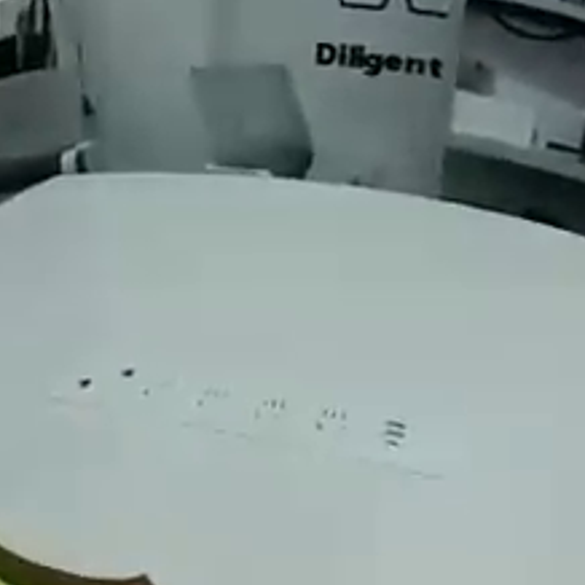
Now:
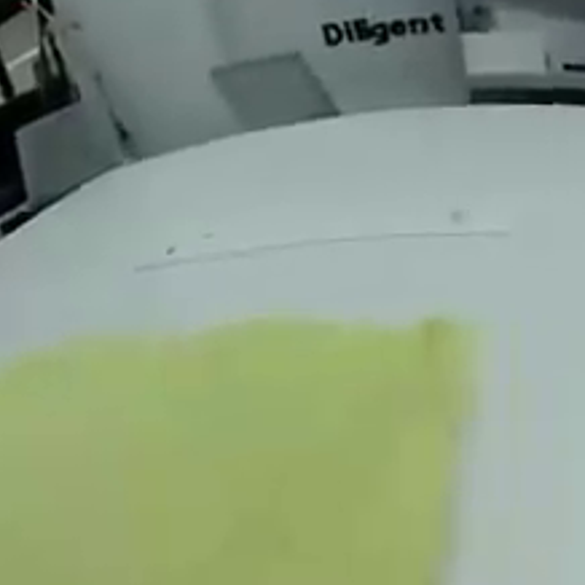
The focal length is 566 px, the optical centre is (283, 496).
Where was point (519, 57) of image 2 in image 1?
[506, 126]
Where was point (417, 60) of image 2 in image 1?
[402, 100]
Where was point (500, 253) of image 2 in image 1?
[417, 515]
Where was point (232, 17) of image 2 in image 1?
[230, 14]
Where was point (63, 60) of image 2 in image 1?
[50, 20]
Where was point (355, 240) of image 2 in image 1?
[270, 441]
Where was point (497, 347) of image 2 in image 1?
out of view
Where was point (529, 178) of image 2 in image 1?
[480, 366]
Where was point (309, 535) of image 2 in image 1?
out of view
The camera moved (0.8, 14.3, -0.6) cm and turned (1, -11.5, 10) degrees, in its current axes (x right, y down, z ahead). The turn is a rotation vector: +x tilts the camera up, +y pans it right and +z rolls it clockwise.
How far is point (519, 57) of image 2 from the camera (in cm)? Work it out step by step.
Same point in image 1: (506, 126)
Lens distortion: too large to triangulate
Depth ≈ 130.9 cm
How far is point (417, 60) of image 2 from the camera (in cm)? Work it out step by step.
Same point in image 1: (402, 100)
Lens distortion: too large to triangulate
Depth ≈ 183.3 cm
